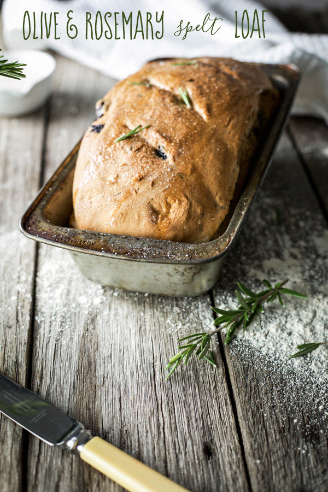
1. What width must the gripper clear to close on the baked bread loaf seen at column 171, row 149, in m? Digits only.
0.113
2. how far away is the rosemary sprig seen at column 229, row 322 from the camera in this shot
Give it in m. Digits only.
0.418
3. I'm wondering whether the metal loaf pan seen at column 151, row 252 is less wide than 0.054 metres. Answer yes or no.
no
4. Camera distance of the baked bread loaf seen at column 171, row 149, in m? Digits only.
0.418
